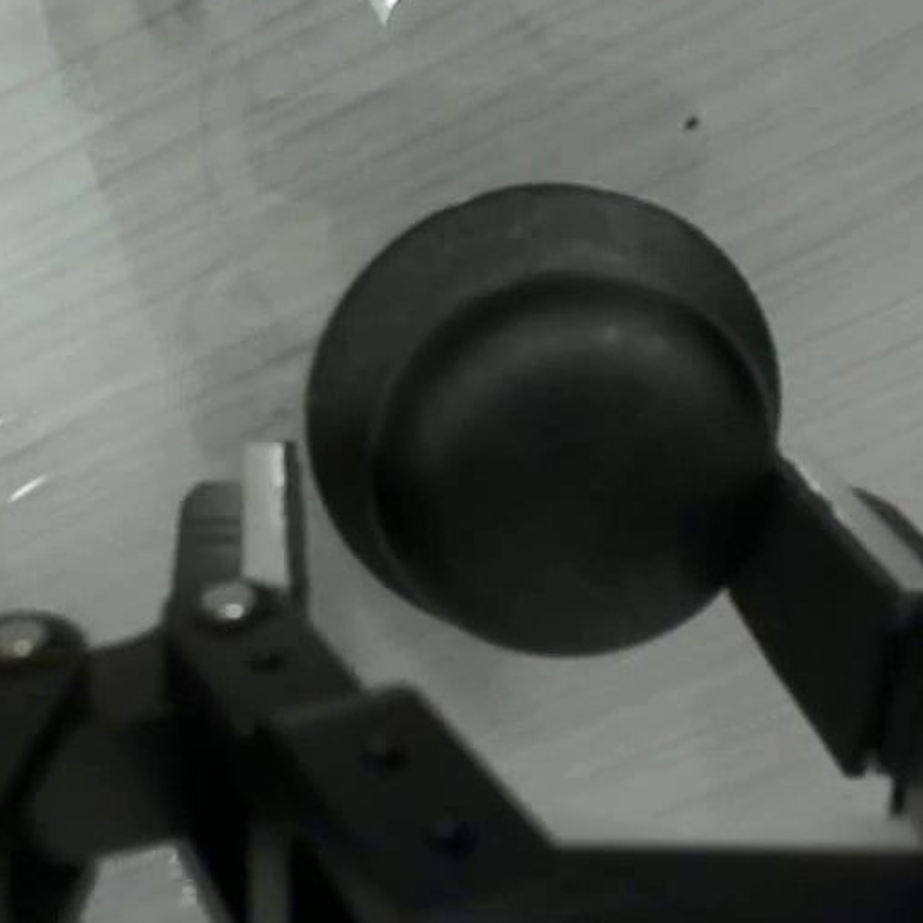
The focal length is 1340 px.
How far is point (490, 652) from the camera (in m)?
0.220
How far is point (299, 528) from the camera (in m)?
0.145
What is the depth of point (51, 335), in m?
0.209
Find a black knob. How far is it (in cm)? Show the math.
Position in the image: (548, 363)
Edges: (337, 309), (759, 514)
Apparent span = sqrt((759 - 337)^2 + (514 - 309)^2) = 469 px
True span: about 5.5 cm
Distance = focal length * true span / apparent span = 1340 * 5.5 / 469 = 15.7 cm
